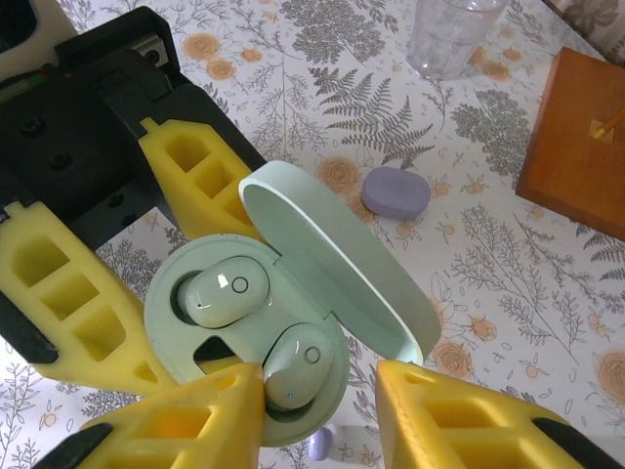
How should I move, left or right, to get my gripper in line with the shut lilac case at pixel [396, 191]?
Answer:
Right, judging by the image.
From where this photo was taken, how far away is the shut lilac case?
Answer:
Its depth is about 33.0 centimeters.
